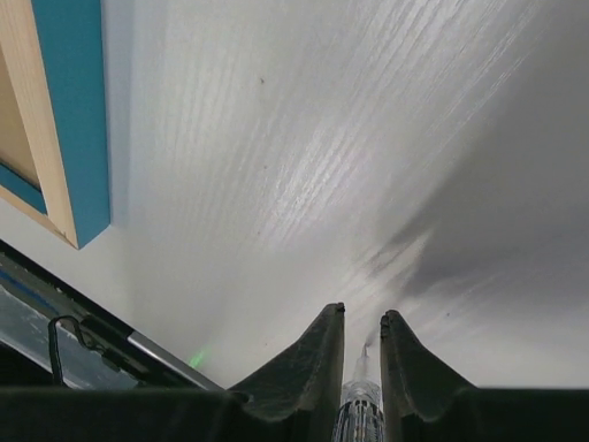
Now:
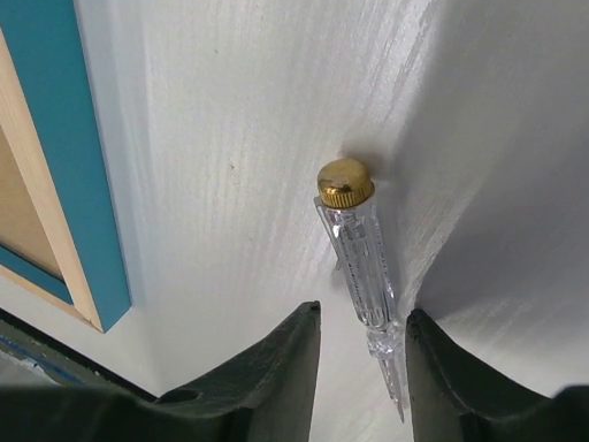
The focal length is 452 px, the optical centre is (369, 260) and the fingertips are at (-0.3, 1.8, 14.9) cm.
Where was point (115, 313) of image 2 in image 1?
[93, 230]
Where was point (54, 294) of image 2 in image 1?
[25, 200]
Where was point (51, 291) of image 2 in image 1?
[21, 197]
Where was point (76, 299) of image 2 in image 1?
[51, 210]
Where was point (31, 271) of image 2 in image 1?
[3, 172]
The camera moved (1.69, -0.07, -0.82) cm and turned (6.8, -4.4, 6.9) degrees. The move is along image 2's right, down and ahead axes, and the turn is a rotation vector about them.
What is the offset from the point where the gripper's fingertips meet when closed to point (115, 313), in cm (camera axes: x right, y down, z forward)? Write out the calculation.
Match in image 1: (93, 230)
Lens distortion: small
Corrected for the turn = (93, 230) rotated by (-6.8, 4.4, -6.9) degrees = (139, 314)
Shift in x = 139 − 115 = 24 px
Pixels from centre = 139 − 369 = -230 px
Depth = (focal length × move right − pixels from centre × move ahead) ÷ shift = (452 × 1.69 − (-230) × (-0.82)) ÷ 24 = (763.88 − 188.6) ÷ 24 = 575.28 ÷ 24 = 24.0 cm
Right of the camera = (x − centre x) × depth ÷ focal length = (115 − 369) × 24.0 ÷ 452 = -13.5 cm
Down from the camera = (y − centre y) × depth ÷ focal length = (313 − 260) × 24.0 ÷ 452 = 2.8 cm
From the fingertips = (right, down, depth) − fingertips = (-13.5, 2.8, 24.0) − (-0.3, 1.8, 14.9) = (-13.2, 1.0, 9.1) cm
Between the fingers? no
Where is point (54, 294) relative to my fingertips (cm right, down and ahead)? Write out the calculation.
Match in image 1: (25, 200)
Lens distortion: small
Corrected for the turn = (25, 200) rotated by (-6.8, 4.4, -6.9) degrees = (77, 293)
Shift in x = 77 − 54 = 23 px
Pixels from centre = 77 − 369 = -292 px
Depth = (focal length × move right − pixels from centre × move ahead) ÷ shift = (452 × 1.69 − (-292) × (-0.82)) ÷ 23 = (763.88 − 239.44) ÷ 23 = 524.44 ÷ 23 = 22.8 cm
Right of the camera ≈ -16.1 cm
Down from the camera ≈ 1.7 cm
From the fingertips = (right, down, depth) − fingertips = (-16.1, 1.7, 22.8) − (-0.3, 1.8, 14.9) = (-15.8, -0.1, 7.9) cm
Between the fingers? no
